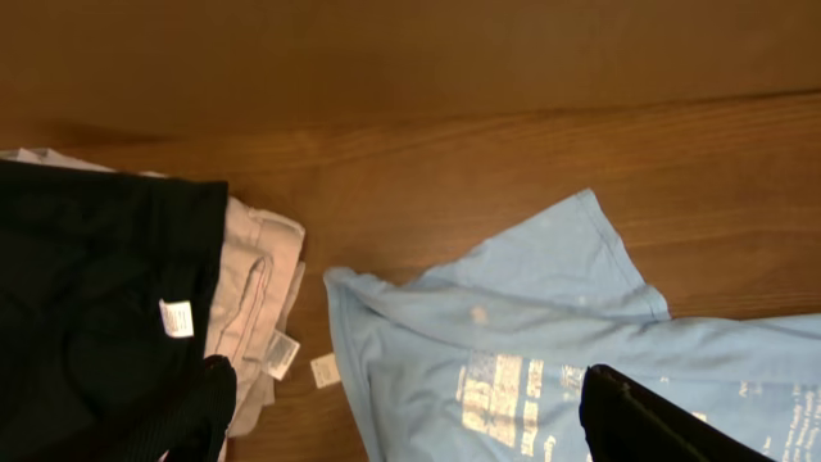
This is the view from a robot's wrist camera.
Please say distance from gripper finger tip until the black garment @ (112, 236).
334 millimetres
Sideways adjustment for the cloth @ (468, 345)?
right 56 millimetres
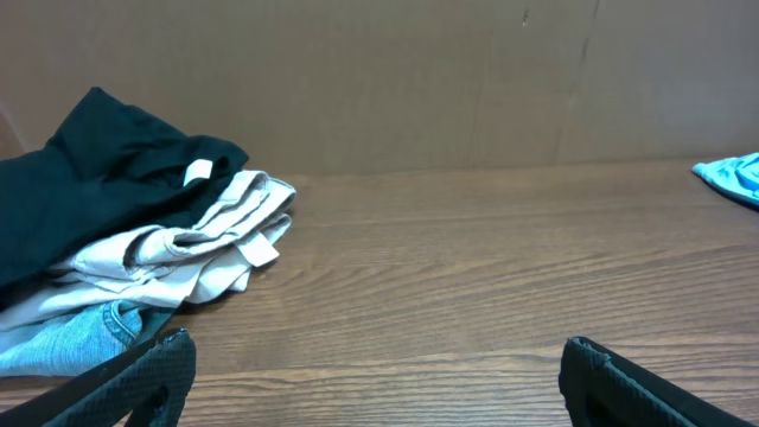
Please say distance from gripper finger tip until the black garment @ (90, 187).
353 millimetres
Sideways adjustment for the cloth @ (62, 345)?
left 226 millimetres
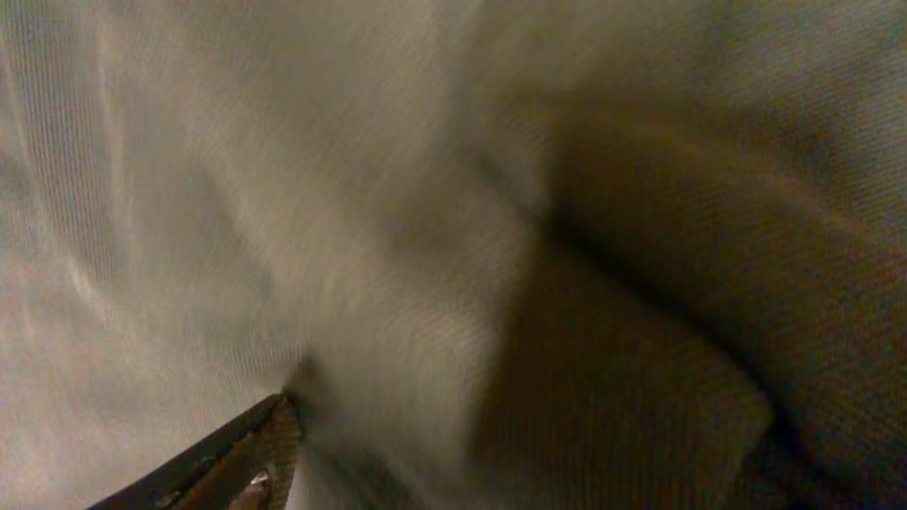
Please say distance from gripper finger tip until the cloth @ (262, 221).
57 millimetres
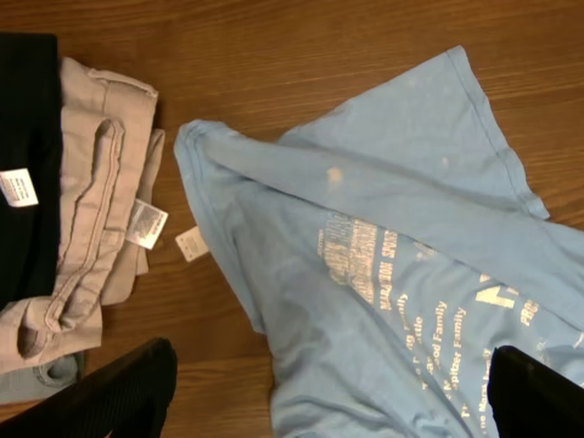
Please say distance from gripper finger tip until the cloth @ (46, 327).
297 millimetres
